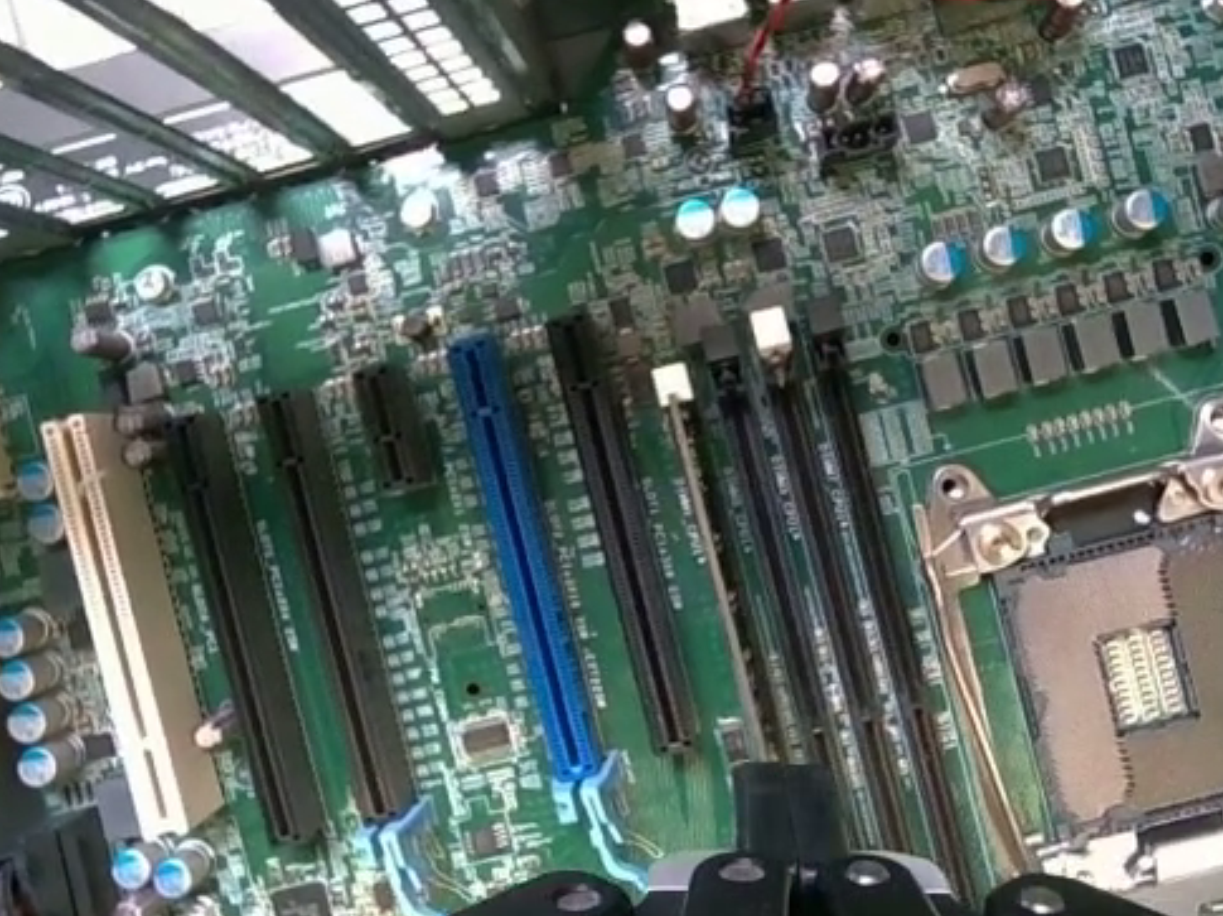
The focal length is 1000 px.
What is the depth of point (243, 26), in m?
0.145
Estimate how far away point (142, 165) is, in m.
0.186
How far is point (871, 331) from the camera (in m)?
0.205
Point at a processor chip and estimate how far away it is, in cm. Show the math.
Position in the image: (1153, 715)
Opposite edges: (1113, 543), (1177, 816)
Span in pixels = √((1177 − 1113)² + (816 − 543)²) = 280 px
Actual span ≈ 5.7 cm
Distance from the camera = focal length × actual span ÷ span in pixels = 1000 × 5.7 ÷ 280 = 20.4 cm
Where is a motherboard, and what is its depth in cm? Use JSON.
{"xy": [634, 445], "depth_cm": 20.7}
